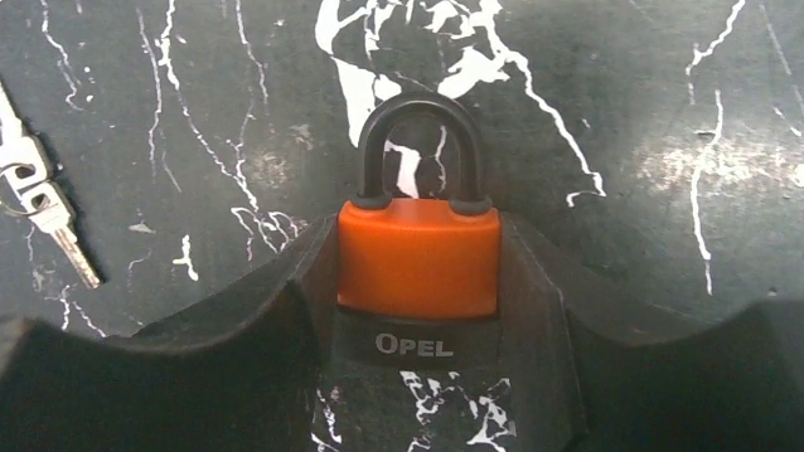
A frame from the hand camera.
Prompt: Putting the key located at <44, 198> into the spot the black shackle located at <411, 103> currently occupies means moving it which way in the image, left or right? Return JSON.
Response: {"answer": "right"}

Prompt: If a plate must go to the right of both the key located at <44, 198> and the black shackle located at <411, 103> in the image, which one must it go beside, the black shackle located at <411, 103> or the key located at <44, 198>? Return JSON.
Response: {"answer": "the black shackle"}

Prompt: Suppose the wrist-camera picture is spun 180 degrees. Of the black shackle located at <411, 103> or the padlock located at <419, 244>, which ends up closer to the image's top? Return JSON.
Response: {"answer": "the padlock"}

